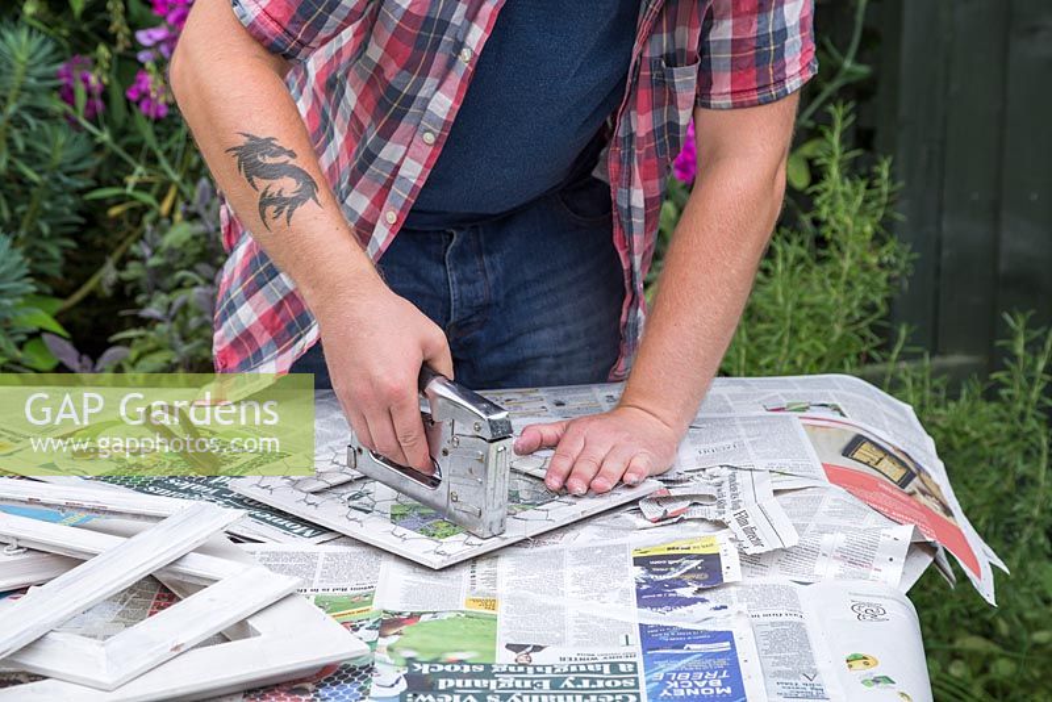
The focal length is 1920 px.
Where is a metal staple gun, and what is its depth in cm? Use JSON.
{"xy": [453, 458], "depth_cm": 159.5}
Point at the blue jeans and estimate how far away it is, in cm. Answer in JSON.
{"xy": [516, 291], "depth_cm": 204.6}
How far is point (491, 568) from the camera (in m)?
1.560
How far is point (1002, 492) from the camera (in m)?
2.445
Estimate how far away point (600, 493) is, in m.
1.705
